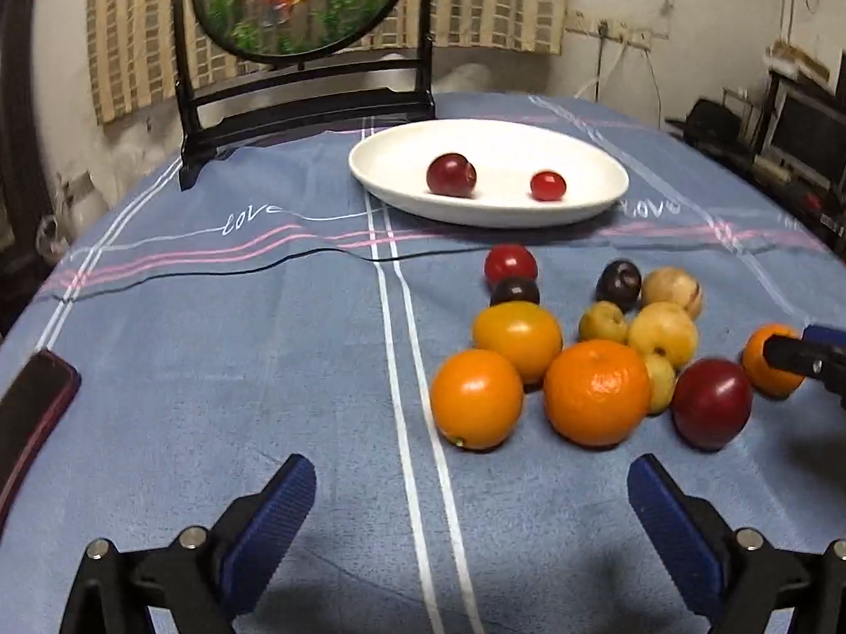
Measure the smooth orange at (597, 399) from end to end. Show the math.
True span: about 4.4 cm
Edge pixels: (597, 339), (597, 447)
Apparent span = 447 - 339 = 108 px
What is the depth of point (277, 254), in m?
0.247
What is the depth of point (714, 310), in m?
0.231
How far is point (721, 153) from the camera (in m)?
0.948
